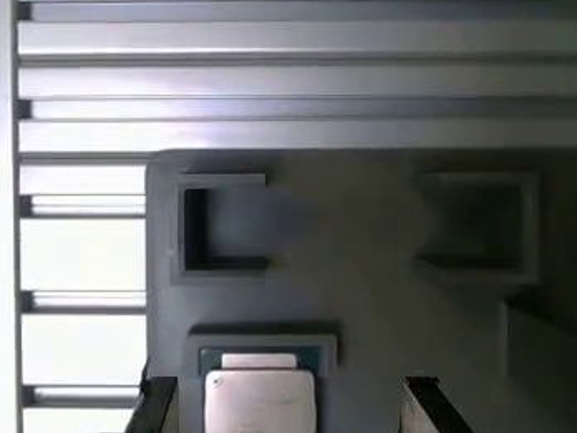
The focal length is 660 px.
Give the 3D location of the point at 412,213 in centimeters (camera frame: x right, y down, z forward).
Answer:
(4.9, -0.1, 26.5)

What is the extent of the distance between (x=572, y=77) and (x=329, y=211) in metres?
0.113

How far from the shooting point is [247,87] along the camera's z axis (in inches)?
10.42

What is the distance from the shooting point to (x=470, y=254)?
267 millimetres

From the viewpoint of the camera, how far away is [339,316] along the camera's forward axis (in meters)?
0.265

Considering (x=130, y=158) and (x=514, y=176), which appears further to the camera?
(x=130, y=158)

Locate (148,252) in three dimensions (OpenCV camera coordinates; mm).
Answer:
(-56, 15, 260)

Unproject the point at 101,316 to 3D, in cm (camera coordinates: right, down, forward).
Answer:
(-7.7, 4.1, 26.7)

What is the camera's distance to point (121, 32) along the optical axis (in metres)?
0.260

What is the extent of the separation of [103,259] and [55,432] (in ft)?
0.248

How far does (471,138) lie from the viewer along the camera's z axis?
0.269 meters

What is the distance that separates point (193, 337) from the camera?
25.2 centimetres

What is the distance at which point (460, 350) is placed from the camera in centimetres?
26.9

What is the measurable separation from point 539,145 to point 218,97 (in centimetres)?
13.1

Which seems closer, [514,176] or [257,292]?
[514,176]

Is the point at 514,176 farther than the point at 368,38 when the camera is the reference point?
No

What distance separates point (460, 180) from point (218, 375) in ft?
0.375

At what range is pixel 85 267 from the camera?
0.266 m

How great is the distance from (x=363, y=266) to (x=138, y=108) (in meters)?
0.111

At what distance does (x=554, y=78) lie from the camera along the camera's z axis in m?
0.271

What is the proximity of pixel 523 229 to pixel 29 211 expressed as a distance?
191 millimetres
